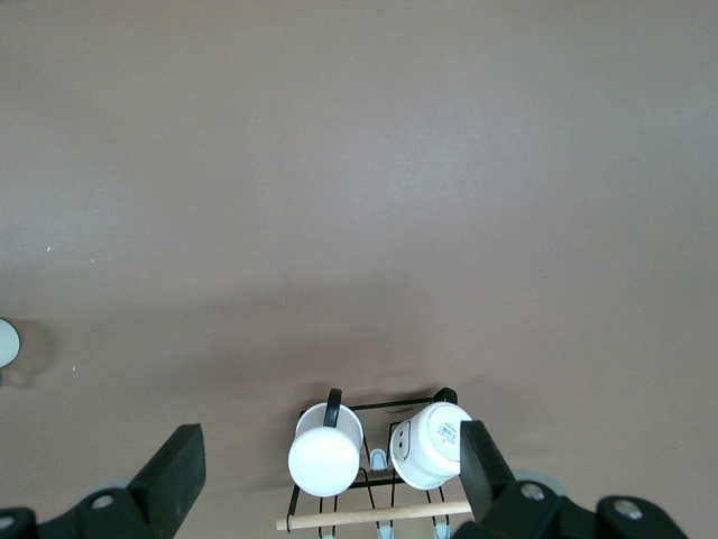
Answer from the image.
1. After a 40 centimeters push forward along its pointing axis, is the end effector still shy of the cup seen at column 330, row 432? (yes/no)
No
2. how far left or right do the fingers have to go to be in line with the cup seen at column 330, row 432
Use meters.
left 0.024
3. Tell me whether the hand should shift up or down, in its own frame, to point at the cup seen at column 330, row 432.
down
